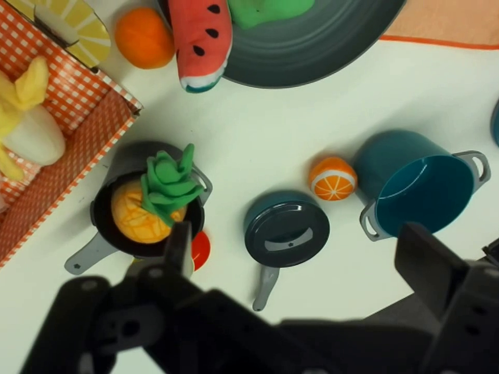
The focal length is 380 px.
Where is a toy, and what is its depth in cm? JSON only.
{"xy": [144, 39], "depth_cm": 34.8}
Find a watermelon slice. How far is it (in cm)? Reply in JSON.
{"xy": [200, 16], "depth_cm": 32.0}
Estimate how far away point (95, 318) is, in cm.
9.5
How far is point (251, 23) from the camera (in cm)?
35.4
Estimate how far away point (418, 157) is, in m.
0.41
